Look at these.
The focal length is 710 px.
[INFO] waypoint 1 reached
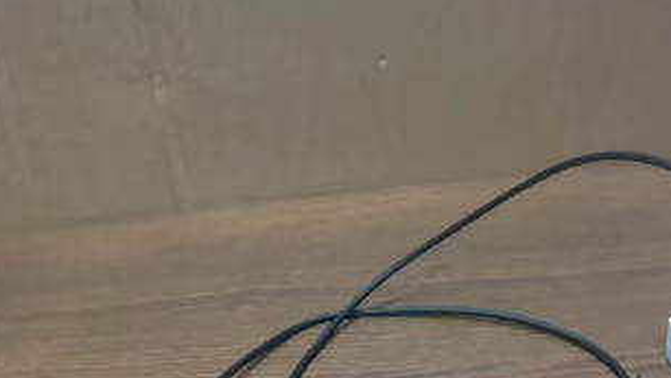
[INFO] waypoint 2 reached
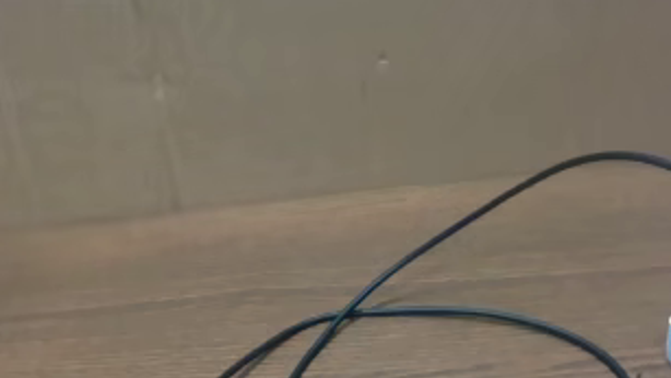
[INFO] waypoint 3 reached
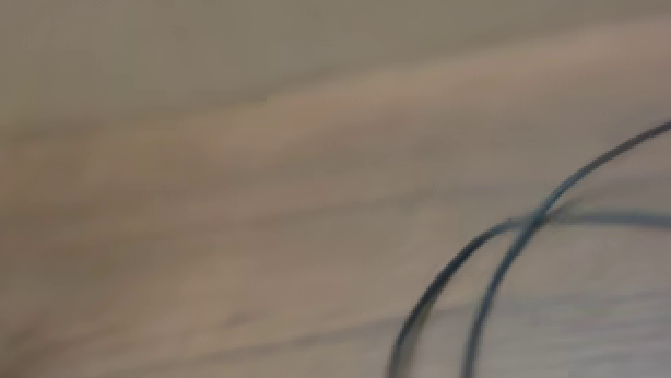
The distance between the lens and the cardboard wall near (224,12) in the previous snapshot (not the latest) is five hundred eighty-five millimetres.
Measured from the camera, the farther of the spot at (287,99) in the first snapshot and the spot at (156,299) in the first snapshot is the spot at (287,99) in the first snapshot.
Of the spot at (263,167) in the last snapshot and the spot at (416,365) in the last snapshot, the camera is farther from the spot at (263,167) in the last snapshot.
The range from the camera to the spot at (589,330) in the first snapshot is four hundred sixteen millimetres.
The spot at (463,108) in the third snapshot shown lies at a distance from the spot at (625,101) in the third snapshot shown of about one hundred twelve millimetres.
